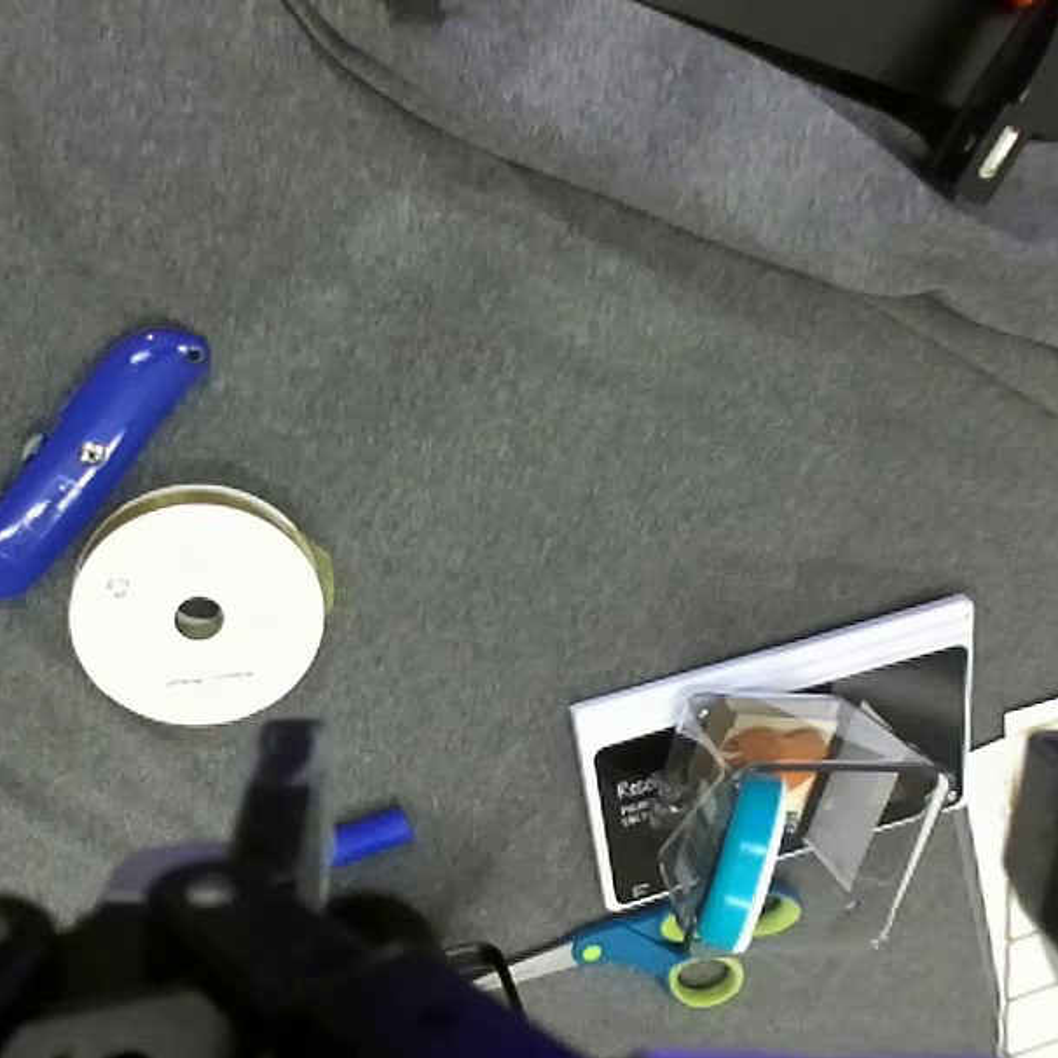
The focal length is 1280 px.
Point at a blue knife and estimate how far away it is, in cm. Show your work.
Pixel: (72, 463)
Opposite edges: (39, 442), (109, 496)
Apparent size = √((109 − 39)² + (496 − 442)²) = 88 px
True size ≈ 3.2 cm
Depth = focal length × true size ÷ apparent size = 1280 × 3.2 ÷ 88 = 46.5 cm
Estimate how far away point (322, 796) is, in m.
0.143
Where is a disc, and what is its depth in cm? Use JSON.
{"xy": [149, 639], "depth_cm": 52.0}
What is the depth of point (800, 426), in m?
0.557
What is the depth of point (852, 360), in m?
0.547
